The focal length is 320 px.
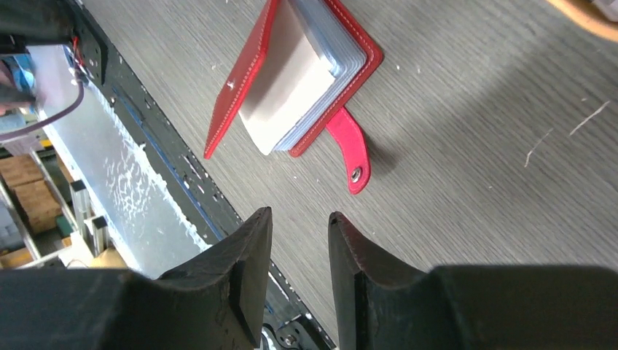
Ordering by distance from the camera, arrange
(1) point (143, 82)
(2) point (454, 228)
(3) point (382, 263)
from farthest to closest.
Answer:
(1) point (143, 82), (2) point (454, 228), (3) point (382, 263)

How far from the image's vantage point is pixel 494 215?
0.163 metres

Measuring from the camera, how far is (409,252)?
8.16 inches

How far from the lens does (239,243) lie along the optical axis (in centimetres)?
10.1

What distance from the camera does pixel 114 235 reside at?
745 millimetres

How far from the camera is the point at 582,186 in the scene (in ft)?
0.442

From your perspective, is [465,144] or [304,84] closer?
[465,144]

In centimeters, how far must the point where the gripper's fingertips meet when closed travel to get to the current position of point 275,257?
18.2

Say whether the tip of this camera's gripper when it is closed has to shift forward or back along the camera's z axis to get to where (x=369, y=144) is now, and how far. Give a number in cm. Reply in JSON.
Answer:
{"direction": "forward", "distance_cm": 4.9}

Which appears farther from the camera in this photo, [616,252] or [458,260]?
[458,260]

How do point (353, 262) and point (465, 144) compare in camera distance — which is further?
point (465, 144)

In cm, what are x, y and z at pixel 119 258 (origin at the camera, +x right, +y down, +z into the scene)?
(-47.3, 20.2, 79.5)

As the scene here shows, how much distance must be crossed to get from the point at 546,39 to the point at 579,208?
0.245ft

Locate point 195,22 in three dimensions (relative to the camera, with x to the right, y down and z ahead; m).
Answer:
(-0.095, -0.135, 0.270)

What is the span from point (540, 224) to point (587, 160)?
3.6 cm

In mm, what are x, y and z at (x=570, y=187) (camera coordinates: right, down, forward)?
(117, 4, 138)

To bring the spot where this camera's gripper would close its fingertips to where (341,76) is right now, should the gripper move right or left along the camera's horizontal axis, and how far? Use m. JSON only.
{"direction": "right", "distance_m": 0.023}

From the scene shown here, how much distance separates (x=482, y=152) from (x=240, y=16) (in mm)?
190

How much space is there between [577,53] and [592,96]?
1.8 centimetres

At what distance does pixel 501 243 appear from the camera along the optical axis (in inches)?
6.54

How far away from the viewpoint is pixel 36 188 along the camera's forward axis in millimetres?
3315

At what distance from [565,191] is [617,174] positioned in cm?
1.8

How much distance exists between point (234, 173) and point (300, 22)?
0.572 feet

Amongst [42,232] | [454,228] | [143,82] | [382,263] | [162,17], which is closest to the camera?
[382,263]

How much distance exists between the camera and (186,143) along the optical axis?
0.360 meters

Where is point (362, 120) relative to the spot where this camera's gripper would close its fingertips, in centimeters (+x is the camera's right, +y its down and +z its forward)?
(3.9, -5.4, 4.7)

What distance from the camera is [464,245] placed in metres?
0.180
